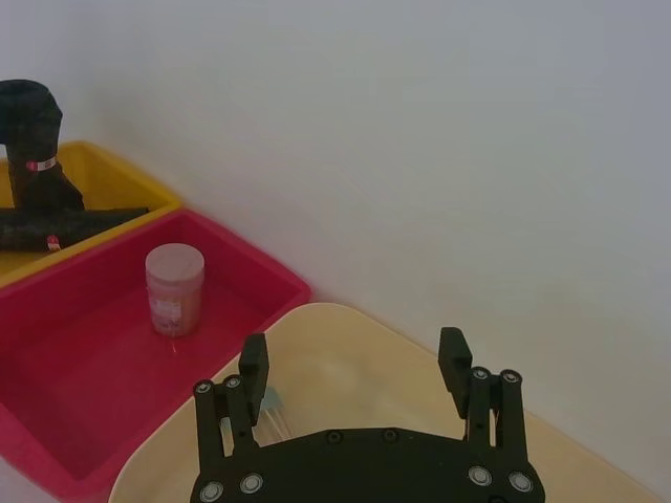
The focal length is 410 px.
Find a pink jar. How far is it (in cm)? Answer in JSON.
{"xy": [175, 266], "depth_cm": 35.9}
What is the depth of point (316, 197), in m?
0.373
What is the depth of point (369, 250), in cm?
36.5
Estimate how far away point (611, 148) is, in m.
0.233
